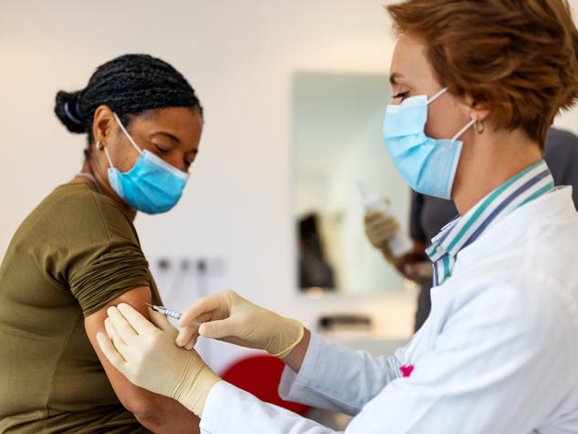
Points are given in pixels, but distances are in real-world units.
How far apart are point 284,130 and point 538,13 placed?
8.95 feet

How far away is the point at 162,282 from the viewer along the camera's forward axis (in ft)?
11.6

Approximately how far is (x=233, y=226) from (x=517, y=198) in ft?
8.77

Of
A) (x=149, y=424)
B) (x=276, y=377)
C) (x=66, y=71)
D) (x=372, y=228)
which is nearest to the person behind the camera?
(x=149, y=424)

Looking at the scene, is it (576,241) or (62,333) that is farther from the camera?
(62,333)

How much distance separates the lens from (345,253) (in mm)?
3717

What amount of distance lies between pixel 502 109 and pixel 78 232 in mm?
669

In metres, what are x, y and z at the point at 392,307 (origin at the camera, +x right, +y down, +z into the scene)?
(0.54, 0.47, 3.75)

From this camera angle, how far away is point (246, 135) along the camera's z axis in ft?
12.0

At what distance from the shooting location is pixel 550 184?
104 cm

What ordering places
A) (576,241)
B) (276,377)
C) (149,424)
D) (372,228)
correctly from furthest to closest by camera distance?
1. (276,377)
2. (372,228)
3. (149,424)
4. (576,241)

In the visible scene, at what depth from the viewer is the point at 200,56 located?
11.9 ft

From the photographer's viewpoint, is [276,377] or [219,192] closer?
[276,377]

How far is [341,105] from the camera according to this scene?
379cm

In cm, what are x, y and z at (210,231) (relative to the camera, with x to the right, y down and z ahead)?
(-39, 7, 361)

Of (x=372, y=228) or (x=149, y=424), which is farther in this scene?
(x=372, y=228)

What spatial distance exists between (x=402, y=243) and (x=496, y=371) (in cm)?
151

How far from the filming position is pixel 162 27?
3.62 metres

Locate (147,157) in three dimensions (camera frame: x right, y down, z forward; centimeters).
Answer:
(-27, -11, 138)

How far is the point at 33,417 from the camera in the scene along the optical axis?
1.16m

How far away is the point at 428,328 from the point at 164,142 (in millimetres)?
623

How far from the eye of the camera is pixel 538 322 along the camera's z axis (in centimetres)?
85

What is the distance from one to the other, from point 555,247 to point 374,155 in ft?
9.25
